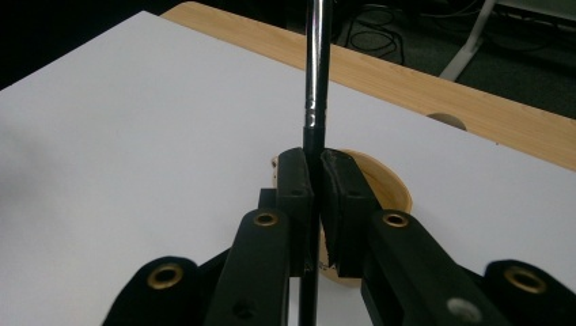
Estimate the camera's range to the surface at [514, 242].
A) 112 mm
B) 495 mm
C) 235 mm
C)

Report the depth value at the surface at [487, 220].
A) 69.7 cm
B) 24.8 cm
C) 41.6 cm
B)

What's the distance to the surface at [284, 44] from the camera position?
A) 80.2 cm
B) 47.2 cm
B)

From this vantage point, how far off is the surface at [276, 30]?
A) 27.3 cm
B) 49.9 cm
B)

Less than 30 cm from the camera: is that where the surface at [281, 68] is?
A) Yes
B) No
B)

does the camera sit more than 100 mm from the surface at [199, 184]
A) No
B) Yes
B)

